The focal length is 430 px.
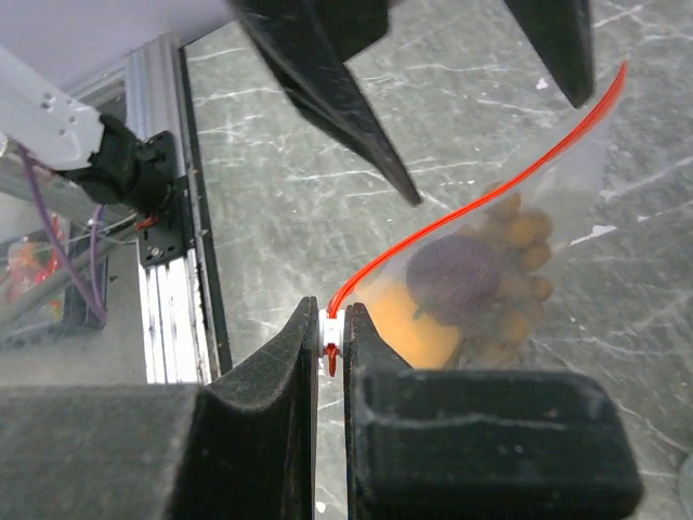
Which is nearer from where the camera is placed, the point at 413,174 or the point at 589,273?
the point at 589,273

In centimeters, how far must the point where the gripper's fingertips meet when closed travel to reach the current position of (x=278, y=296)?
36.2

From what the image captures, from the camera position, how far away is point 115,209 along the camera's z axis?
60.1 cm

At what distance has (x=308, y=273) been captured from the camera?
19.53 inches

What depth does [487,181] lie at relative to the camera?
0.46 metres

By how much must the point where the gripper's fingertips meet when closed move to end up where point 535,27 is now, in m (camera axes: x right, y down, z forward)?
(0.083, -0.118, 0.037)

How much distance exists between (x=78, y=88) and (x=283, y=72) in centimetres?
74.3

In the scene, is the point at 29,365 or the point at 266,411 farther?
the point at 29,365

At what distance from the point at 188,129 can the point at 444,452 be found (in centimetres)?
67.2

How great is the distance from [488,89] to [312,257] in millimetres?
281

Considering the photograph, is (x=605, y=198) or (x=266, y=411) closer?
(x=266, y=411)

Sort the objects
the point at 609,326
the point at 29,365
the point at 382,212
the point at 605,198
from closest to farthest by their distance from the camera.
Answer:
the point at 609,326
the point at 605,198
the point at 382,212
the point at 29,365

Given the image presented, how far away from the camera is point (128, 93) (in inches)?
26.74

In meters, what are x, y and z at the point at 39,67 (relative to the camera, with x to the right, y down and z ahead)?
(-0.519, -0.312, 0.694)

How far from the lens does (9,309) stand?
2.209 feet

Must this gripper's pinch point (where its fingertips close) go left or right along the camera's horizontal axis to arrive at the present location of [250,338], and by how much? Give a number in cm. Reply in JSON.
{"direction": "left", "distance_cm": 11.8}

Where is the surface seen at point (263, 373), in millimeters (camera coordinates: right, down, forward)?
(-18, 23, 83)

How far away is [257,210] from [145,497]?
0.53m

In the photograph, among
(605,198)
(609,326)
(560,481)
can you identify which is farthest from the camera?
(605,198)

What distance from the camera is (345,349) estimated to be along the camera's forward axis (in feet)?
0.39

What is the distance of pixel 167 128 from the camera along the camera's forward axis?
632 millimetres

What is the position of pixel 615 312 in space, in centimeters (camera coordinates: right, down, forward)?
(23.9, 5.1, 38.7)

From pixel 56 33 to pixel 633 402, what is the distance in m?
0.86

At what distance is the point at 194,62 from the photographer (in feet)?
2.16

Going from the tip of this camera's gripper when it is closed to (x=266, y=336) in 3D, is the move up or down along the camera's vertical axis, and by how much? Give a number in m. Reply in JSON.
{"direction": "down", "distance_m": 0.075}

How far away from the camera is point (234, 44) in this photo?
2.099 ft

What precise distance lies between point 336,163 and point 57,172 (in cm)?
30.6
